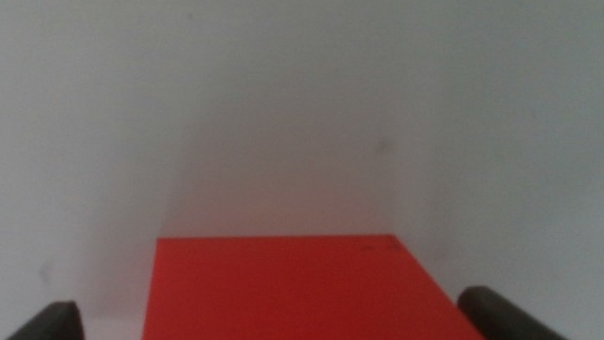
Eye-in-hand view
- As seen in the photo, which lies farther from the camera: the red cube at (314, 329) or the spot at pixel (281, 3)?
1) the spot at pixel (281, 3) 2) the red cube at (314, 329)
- 1
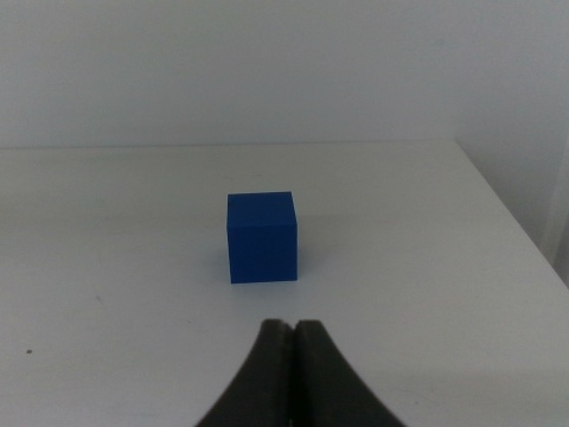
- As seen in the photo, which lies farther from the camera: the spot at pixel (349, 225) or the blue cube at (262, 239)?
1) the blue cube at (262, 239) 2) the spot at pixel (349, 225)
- 2
